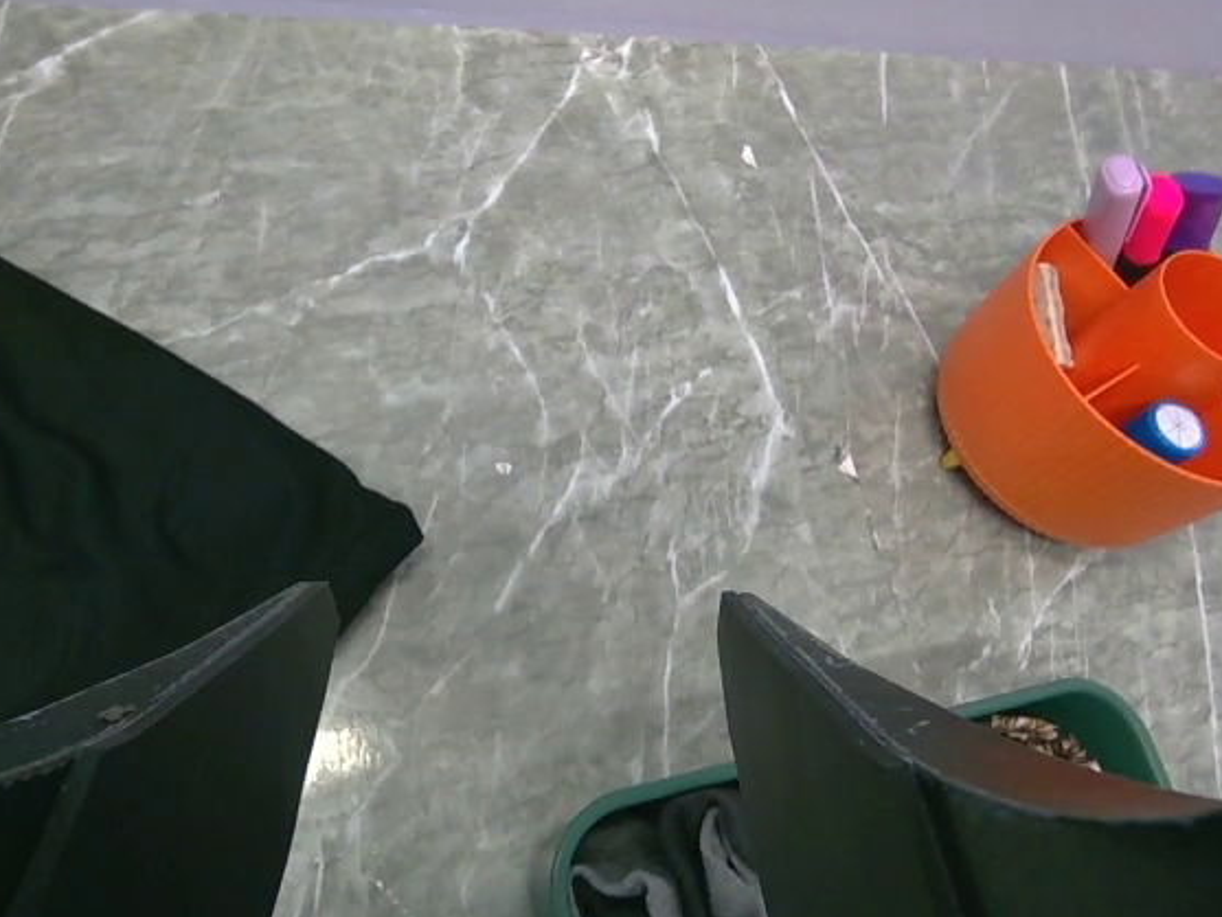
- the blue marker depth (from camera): 36 cm
